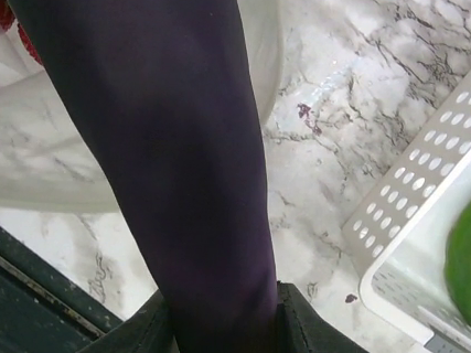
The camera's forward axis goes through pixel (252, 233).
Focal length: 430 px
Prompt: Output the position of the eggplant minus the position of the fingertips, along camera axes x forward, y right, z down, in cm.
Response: -6.5, -1.6, -5.7

